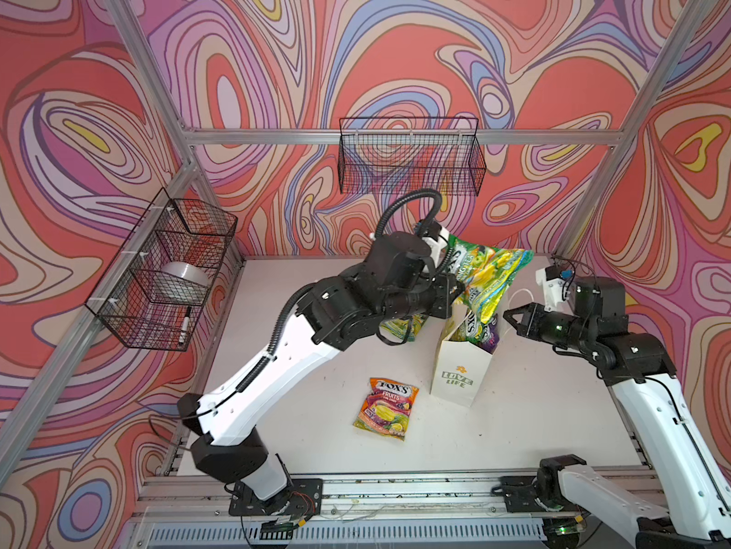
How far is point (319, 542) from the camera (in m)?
0.694
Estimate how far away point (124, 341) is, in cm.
68.1
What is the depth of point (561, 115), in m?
0.915
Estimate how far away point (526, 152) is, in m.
0.994
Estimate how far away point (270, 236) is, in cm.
120.2
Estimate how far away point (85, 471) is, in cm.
61.9
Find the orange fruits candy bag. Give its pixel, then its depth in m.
(386, 406), 0.848 m
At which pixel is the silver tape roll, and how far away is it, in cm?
(188, 271), 75.0 cm
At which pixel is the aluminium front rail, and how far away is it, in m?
(157, 498), 0.756 m
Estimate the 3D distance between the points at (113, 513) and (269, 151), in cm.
92.4
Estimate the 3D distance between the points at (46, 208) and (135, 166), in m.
0.248
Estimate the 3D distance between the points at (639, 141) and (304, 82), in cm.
89.6
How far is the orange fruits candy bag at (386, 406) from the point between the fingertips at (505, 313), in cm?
37.7
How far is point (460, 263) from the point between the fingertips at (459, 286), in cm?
4.4
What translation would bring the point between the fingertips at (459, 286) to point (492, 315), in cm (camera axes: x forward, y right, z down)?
-6.8, 3.6, 4.6
